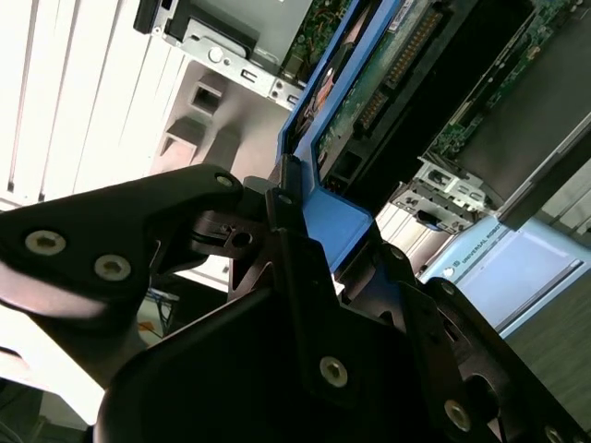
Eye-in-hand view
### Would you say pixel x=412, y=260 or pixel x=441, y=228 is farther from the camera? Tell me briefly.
I'd go with pixel x=412, y=260.

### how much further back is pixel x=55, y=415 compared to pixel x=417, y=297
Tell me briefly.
182 cm more distance.

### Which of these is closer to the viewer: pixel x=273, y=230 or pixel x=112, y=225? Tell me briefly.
The closer one is pixel x=112, y=225.

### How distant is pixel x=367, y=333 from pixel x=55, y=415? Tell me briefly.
246 cm or so.

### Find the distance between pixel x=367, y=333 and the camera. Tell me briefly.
9 cm.

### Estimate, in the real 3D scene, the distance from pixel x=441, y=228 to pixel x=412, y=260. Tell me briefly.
Best guess: 21 cm.

